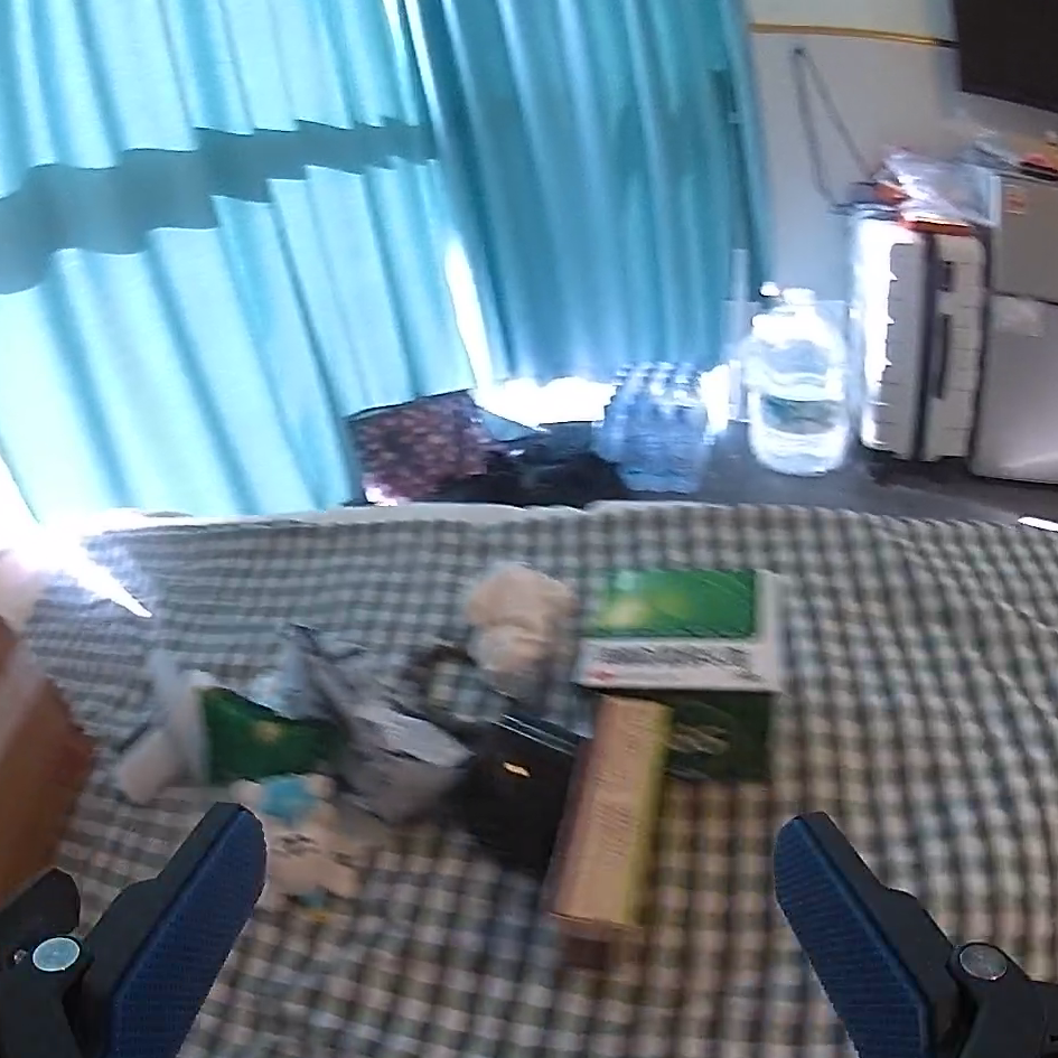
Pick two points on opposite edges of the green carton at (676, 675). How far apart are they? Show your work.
Physical span ≈ 9.2 cm
Edge pixels: (574, 675), (783, 675)
Span in the image = 783 - 574 = 209 px
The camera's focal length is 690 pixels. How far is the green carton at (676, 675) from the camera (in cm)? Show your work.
Distance = focal length · physical span / span in the image = 690 · 9.2 / 209 = 30.4 cm
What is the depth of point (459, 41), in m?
1.408
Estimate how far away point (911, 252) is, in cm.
114.6
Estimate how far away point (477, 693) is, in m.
0.410
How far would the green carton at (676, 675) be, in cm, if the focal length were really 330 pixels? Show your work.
Distance = focal length · physical span / span in the image = 330 · 9.2 / 209 = 14.5 cm
